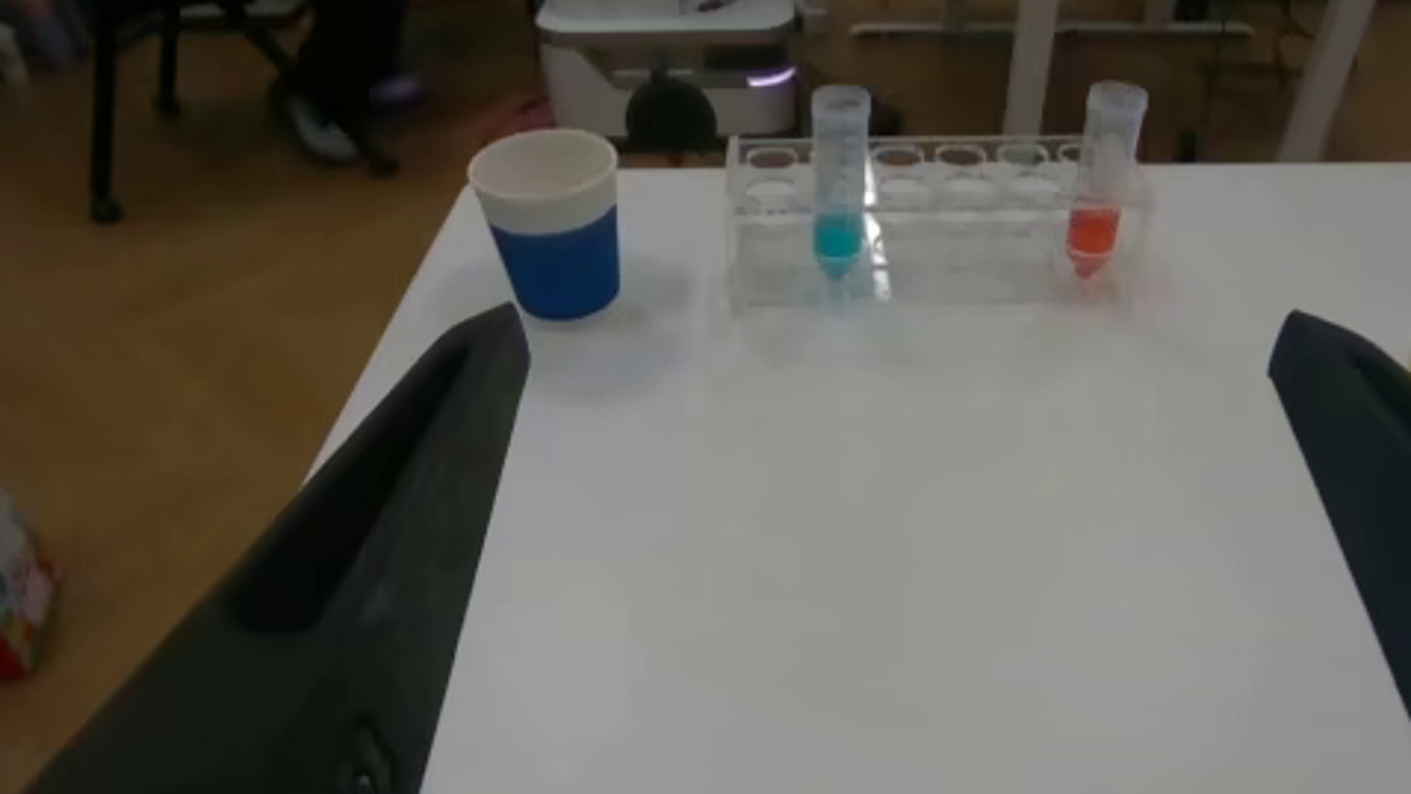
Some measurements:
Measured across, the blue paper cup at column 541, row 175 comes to 2.5 inches.
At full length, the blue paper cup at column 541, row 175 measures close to 4.0 inches.
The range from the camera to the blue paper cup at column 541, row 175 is 20.6 inches.
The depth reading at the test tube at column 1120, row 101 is 19.6 inches.
